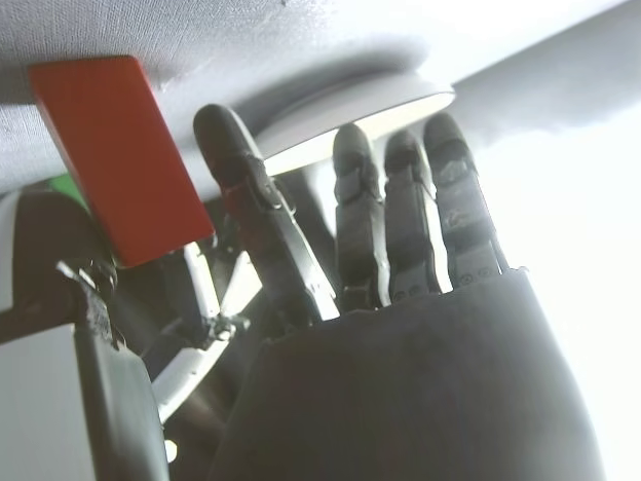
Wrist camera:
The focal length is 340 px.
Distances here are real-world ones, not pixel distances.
The straight-line distance between pixel (393, 98) and pixel (496, 136) is 34.3 cm.
The range from the camera to pixel (518, 104) is 42.7 cm.
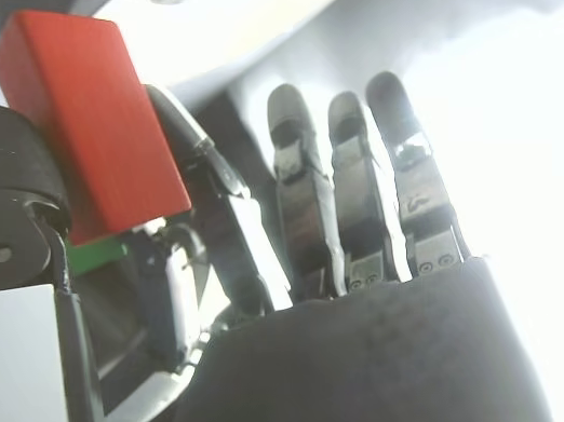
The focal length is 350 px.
The straight-line distance between pixel (462, 8) and pixel (506, 17) is 4.3 cm.
The range from the camera to pixel (514, 30) is 35.7 cm.
